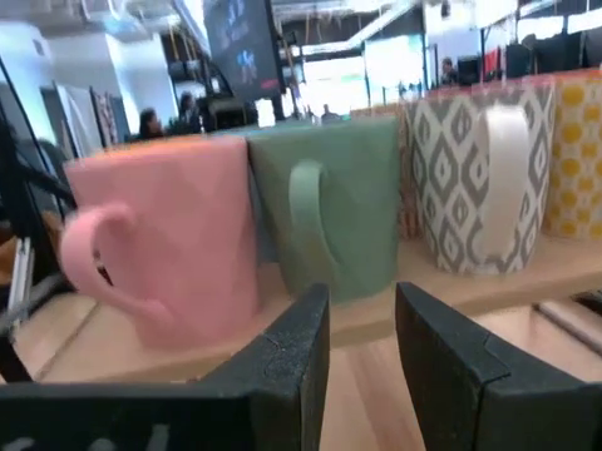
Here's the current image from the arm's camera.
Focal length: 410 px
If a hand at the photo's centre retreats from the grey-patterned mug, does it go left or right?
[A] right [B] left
[B]
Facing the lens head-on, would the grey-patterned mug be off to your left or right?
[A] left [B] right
[A]
